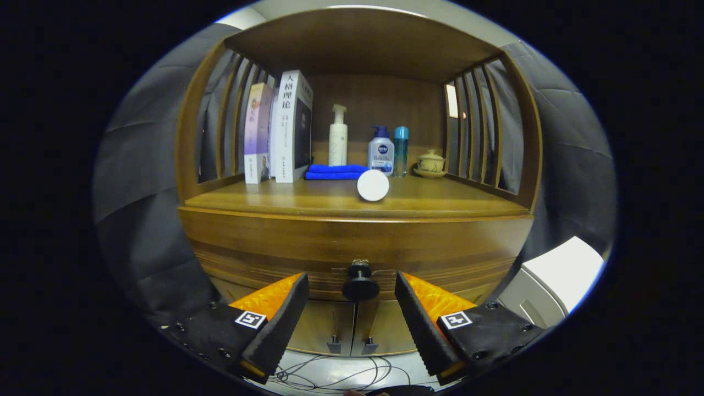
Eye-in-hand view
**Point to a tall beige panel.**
not in this picture

**Depth of the blue-capped pump bottle from the viewer? Roughly is fine. Write numbers in words.**
three hundred ninety-three millimetres

**Which is closest to the camera between the wooden countertop at (275,200) and point (250,220)?**
point (250,220)

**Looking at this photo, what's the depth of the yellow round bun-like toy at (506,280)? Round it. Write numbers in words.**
not in frame

**Where in the image can you see any countertop stand books?**
(282,128)

